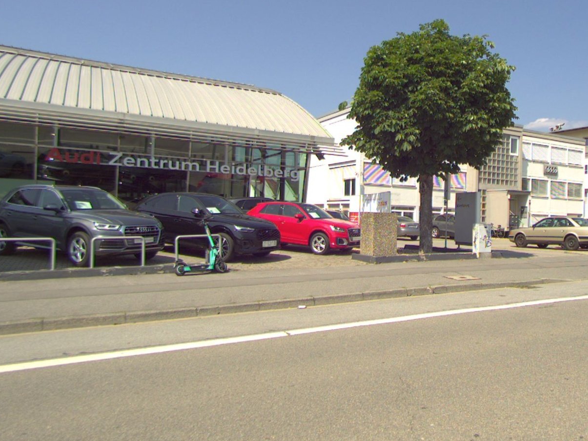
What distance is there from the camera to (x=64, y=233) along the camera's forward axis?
432 inches

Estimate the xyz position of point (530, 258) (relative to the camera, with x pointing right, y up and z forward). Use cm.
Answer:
(706, -110, 1370)

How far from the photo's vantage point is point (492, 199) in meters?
36.1

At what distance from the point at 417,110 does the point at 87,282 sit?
8.81 metres

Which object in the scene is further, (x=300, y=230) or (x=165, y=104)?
(x=165, y=104)

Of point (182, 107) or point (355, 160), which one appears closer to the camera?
point (182, 107)

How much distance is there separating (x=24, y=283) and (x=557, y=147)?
146ft

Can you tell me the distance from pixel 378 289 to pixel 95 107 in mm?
12823

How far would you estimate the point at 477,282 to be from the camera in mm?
10141

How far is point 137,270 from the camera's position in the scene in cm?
1039

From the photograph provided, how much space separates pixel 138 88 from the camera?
20.3m

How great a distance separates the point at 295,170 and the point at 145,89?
22.9ft

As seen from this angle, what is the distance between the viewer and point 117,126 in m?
17.0

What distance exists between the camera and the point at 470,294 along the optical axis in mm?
8636

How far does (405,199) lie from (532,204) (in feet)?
46.2

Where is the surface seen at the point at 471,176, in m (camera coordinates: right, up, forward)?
(13.95, 3.33, 36.44)

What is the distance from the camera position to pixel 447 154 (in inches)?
554

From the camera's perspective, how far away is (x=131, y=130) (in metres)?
16.7

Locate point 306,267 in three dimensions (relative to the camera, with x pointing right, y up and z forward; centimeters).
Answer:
(32, -104, 1108)

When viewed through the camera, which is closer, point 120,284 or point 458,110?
point 120,284

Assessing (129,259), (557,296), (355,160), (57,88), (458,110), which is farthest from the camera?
(355,160)

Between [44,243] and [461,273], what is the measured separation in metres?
9.34

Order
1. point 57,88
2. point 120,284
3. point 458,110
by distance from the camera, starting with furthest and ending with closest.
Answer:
point 57,88
point 458,110
point 120,284
